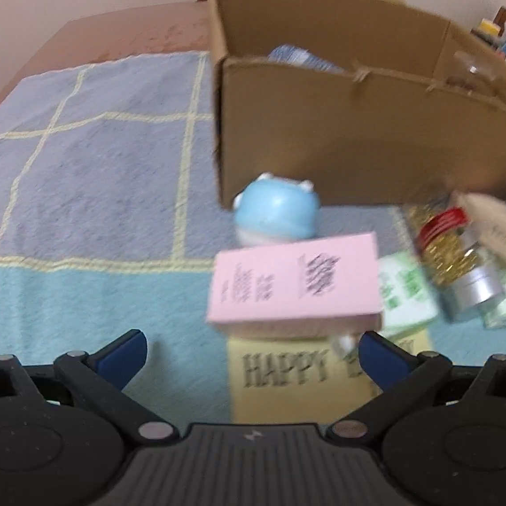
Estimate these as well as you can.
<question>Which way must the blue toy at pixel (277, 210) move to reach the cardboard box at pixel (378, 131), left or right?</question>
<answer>right</answer>
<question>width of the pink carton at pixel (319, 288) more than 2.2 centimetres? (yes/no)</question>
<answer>yes</answer>
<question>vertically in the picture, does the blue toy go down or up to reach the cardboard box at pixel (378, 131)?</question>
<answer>up</answer>
